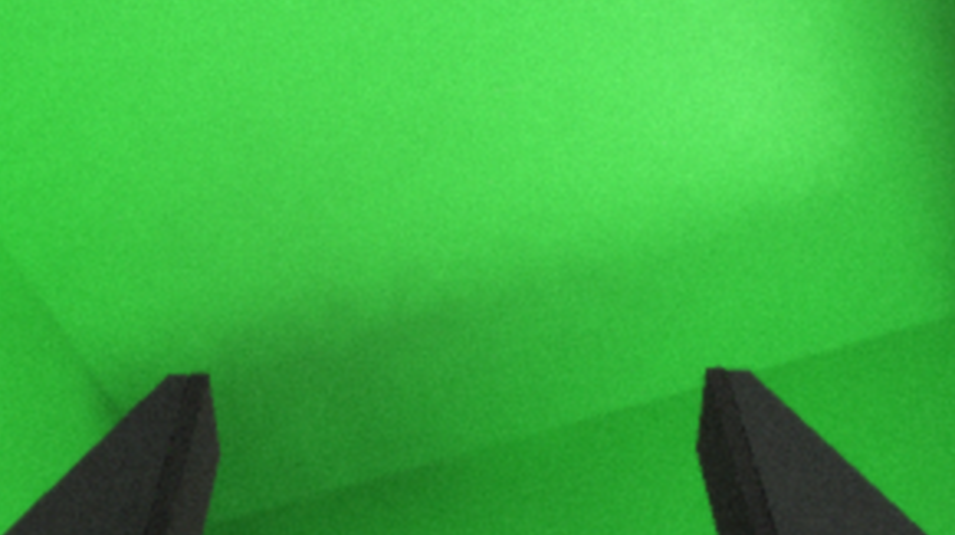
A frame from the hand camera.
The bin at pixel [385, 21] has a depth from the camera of 30.5 cm.
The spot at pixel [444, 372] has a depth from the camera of 36.2 cm.
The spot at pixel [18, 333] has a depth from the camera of 33.1 cm.
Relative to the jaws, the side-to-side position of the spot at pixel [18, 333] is 12.1 cm to the left.
